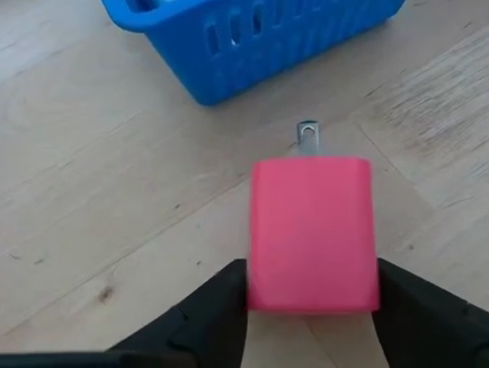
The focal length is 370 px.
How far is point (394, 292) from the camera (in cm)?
8.6
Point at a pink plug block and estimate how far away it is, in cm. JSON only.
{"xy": [312, 257], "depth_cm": 8.6}
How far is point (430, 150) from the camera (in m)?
0.13
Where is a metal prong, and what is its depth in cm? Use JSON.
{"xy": [308, 128], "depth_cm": 13.2}
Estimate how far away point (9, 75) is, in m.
0.15
